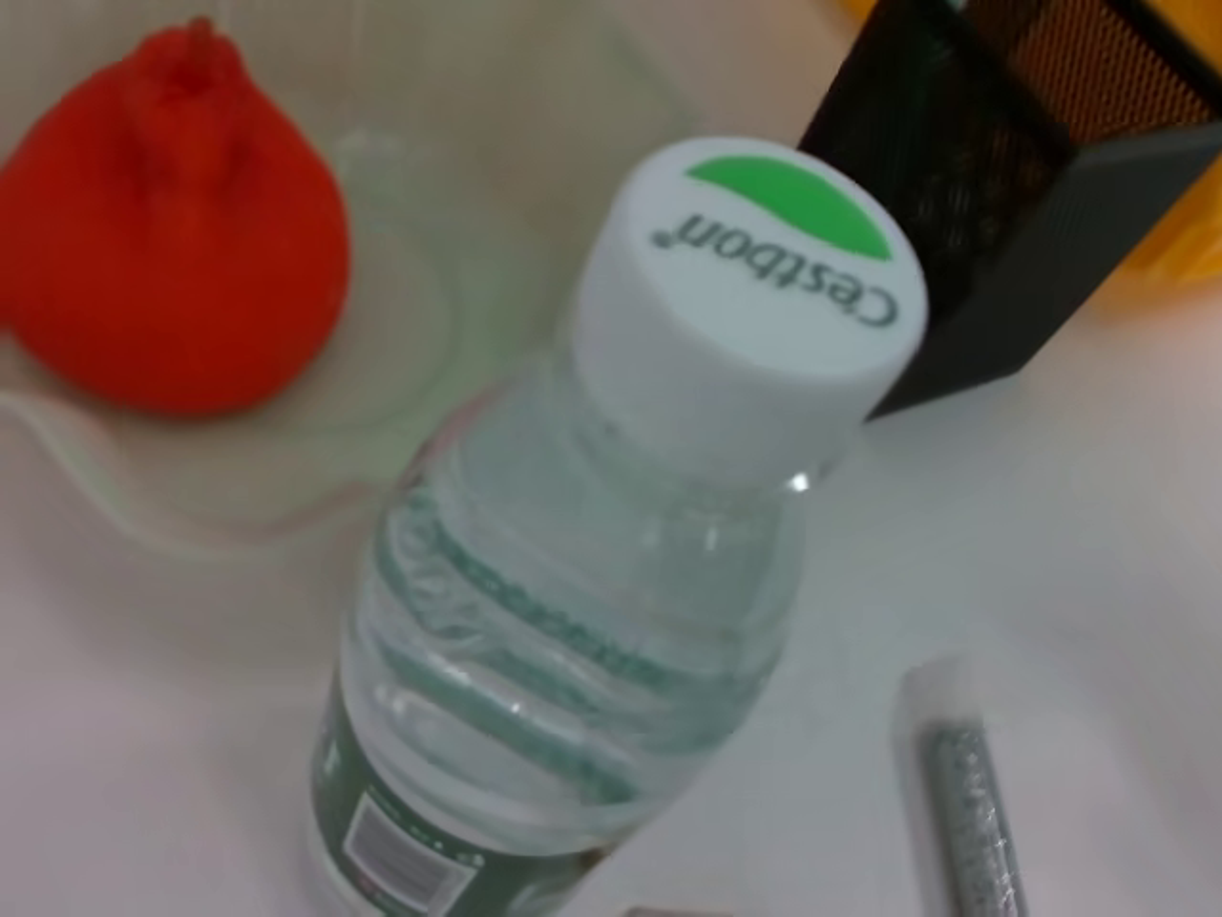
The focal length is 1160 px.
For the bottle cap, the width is 30 mm.
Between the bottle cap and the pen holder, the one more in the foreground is the bottle cap.
